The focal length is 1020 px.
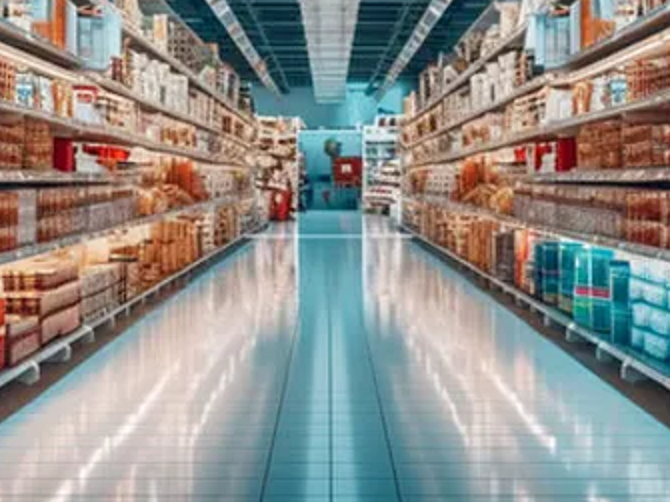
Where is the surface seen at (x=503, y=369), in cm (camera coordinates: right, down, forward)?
(96, 67, 584)

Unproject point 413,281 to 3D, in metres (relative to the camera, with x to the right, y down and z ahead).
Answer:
(0.83, 0.32, 10.82)

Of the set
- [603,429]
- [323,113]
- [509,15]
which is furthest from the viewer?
[323,113]

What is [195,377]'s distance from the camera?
221 inches

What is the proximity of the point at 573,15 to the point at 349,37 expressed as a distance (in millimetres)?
11486

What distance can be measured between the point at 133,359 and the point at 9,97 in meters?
1.87

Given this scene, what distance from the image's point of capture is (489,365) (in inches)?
235

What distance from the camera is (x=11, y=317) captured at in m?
5.09

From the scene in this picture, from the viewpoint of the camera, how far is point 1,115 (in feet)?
17.7

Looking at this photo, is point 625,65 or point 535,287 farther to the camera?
point 535,287

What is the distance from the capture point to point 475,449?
4143mm

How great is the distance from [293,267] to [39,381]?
23.2 feet

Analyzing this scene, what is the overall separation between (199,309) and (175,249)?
1.97m

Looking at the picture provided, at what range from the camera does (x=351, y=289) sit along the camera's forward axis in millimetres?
10050

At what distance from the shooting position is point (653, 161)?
16.4 feet

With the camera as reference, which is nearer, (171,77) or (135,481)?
(135,481)

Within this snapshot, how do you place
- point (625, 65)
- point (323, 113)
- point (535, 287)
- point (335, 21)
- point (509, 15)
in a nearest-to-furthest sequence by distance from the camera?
point (625, 65)
point (535, 287)
point (509, 15)
point (335, 21)
point (323, 113)

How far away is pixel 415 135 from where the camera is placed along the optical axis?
19.2 meters

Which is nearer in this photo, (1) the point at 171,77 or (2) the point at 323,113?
(1) the point at 171,77

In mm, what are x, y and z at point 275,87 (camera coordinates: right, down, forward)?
(-1908, -5216, 32075)

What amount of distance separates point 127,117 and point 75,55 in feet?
6.51

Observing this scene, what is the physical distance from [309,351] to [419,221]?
11197mm

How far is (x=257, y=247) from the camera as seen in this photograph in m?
16.2
